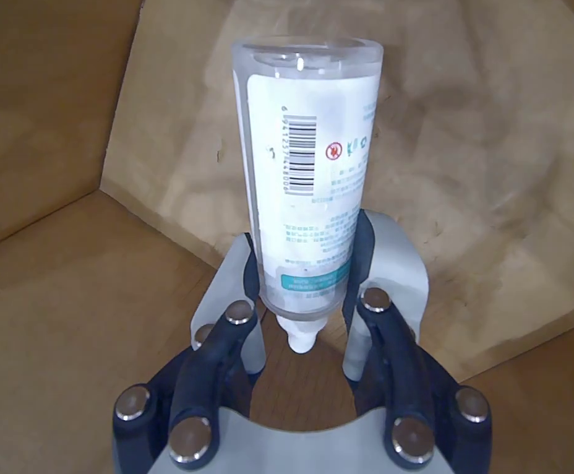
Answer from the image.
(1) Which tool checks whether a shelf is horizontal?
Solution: A spirit level
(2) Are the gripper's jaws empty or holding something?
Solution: The jaws are holding a bottle between them.
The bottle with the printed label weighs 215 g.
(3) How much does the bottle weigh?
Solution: 215 g
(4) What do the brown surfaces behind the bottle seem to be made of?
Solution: They seem to be made of cardboard.
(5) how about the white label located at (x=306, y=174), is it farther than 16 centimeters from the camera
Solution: No.
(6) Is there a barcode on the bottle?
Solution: Yes, there is.
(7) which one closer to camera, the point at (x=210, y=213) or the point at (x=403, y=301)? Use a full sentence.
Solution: In this photo, of the point at (x=210, y=213) and the point at (x=403, y=301), the one closer to the camera is the point at (x=403, y=301).
